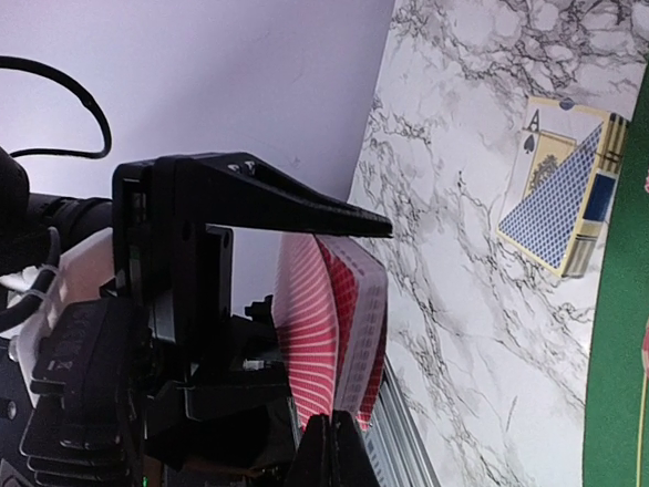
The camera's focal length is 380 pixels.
Q1. depth of the whole deck at x=330, y=327
In millimetres, please. A rough figure will do. Leave out the unit.
A1. 109

Q2. For this photo, is the spot at pixel x=424, y=353 or the spot at pixel x=90, y=71 closer to the camera?
A2. spot at pixel x=424, y=353

Q3. Give an estimate of the distance between the spot at pixel x=434, y=313 and the spot at pixel x=424, y=353. In millimetres, please. A rough figure will do. Leave out the unit.
A3. 42

Q4. whether the spot at pixel x=444, y=354 is farther from the viewer than the spot at pixel x=605, y=175
(Y/N)
A4. Y

Q5. Guess how far the spot at pixel x=434, y=313 is from the lens. In millimetres, please. A rough figure will do. Leave out the unit.
A5. 330

Q6. Determine whether the spot at pixel x=418, y=470 is positioned at a distance of less than 220 mm from the camera. (Y/N)
A6. N

Q7. In this photo, does the spot at pixel x=419, y=436 lie less than 720 mm from the point the shot was taken from? (Y/N)
A7. Y

Q8. How far is it from the spot at pixel x=605, y=175 over to the spot at pixel x=90, y=71 in millimetres? A rough figure will do. Leave out the unit.
A8. 595

